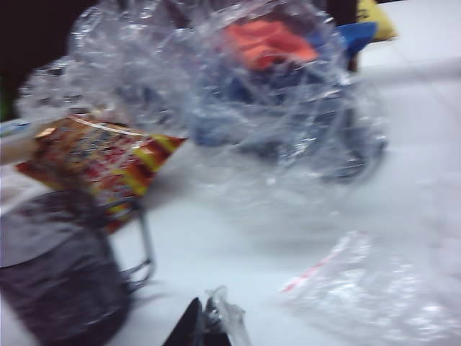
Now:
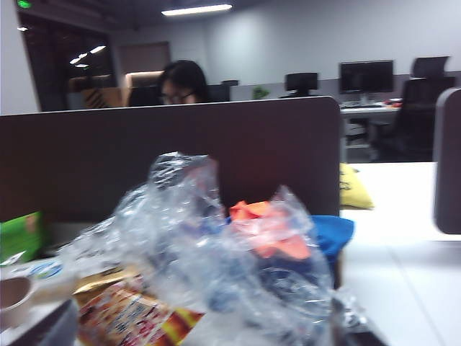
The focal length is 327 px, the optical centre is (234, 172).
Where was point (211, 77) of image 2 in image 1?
out of view
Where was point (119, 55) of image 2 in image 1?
out of view
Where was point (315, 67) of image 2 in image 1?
out of view
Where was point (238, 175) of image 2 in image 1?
out of view
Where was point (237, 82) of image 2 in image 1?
out of view
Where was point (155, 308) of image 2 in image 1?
[124, 134]
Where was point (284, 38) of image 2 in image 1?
out of view
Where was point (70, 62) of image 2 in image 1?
out of view
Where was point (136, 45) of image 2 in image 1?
out of view
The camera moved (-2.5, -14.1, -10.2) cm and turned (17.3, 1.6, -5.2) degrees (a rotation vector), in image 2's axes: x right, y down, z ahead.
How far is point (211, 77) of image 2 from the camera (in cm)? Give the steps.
In image 1: out of view, so can't triangulate
Estimated depth ≈ 557.2 cm
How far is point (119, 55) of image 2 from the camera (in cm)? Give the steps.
In image 1: out of view, so can't triangulate
Estimated depth ≈ 589.1 cm
